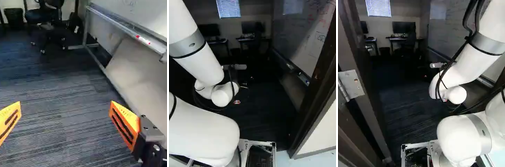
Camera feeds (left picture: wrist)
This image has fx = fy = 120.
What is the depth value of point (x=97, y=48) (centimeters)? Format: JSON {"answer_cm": 204.7}
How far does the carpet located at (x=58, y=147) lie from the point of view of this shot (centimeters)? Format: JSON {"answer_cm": 90.5}
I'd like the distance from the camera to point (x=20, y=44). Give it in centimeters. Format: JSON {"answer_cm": 192.2}
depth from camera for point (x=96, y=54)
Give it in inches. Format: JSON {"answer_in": 76.8}
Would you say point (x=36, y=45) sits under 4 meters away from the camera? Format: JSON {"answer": true}
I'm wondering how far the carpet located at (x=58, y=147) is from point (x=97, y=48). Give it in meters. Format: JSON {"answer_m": 1.628}
